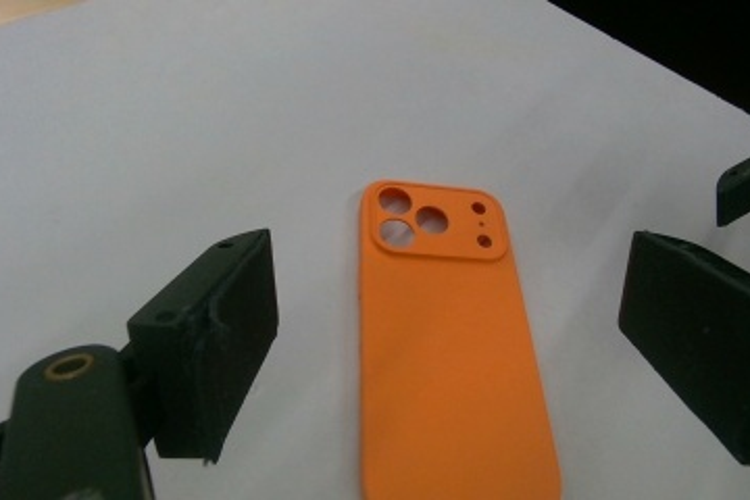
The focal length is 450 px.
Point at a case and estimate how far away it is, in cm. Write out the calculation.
Pixel: (451, 353)
Edge pixels: (361, 341), (532, 339)
Size in pixels = sqrt((532 - 361)**2 + (341 - 339)**2) = 171 px
Real size ~ 7.5 cm
Depth = focal length * real size / size in pixels = 450 * 7.5 / 171 = 19.7 cm
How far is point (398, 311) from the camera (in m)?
0.19
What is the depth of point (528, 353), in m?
0.20
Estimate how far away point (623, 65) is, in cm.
36.5
